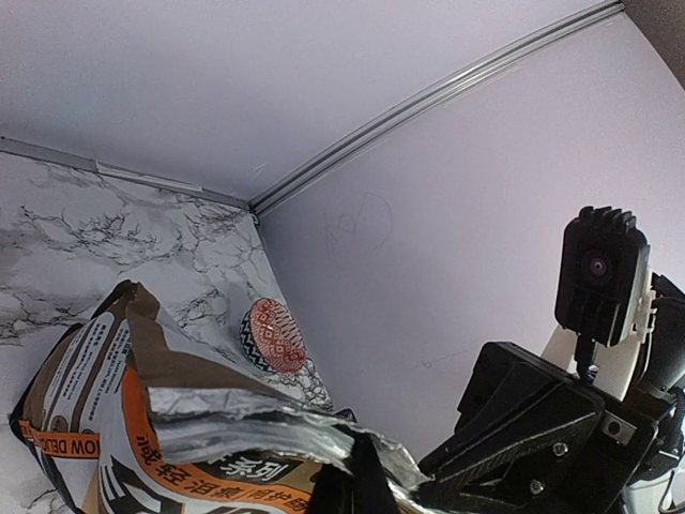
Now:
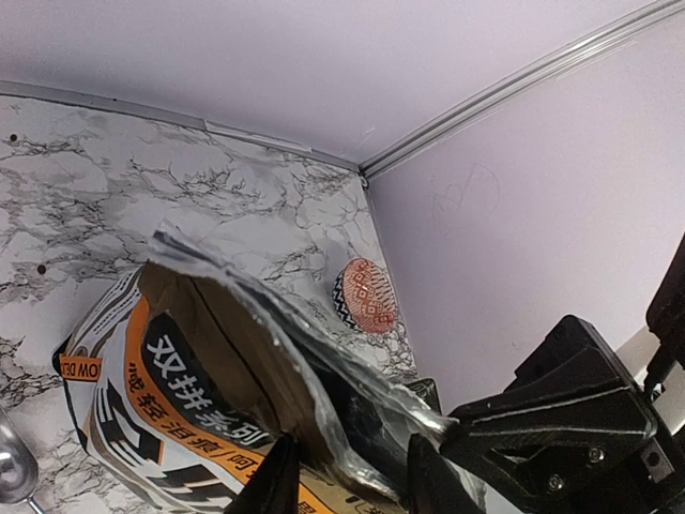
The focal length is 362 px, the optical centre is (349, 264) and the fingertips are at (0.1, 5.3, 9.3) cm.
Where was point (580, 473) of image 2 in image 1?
[555, 469]
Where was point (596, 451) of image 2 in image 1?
[560, 445]
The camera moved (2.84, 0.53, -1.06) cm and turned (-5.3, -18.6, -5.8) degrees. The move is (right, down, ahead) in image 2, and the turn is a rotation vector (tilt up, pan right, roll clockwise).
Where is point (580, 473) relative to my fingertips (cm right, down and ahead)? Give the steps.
Match in image 1: (555, 469)
Lens distortion: significant, but it mostly cancels in the depth
Corrected for the turn = (555, 469) rotated by (5.3, 18.6, 5.8) degrees = (705, 506)
Shift in x = 705 - 580 = 125 px
Pixels from centre = 705 - 349 = 356 px
Depth = (focal length * move right - pixels from centre * move ahead) / shift = (362 * 2.84 - 356 * (-1.06)) / 125 = (1028.08 - (-377.36)) / 125 = 1405.44 / 125 = 11.2 cm
Right of the camera ≈ 9.6 cm
Down from the camera ≈ 8.7 cm
From the fingertips = (right, down, depth) - fingertips = (9.6, 8.7, 11.2) - (0.1, 5.3, 9.3) = (9.5, 3.4, 1.9) cm
Is that point where the fingertips would close? no
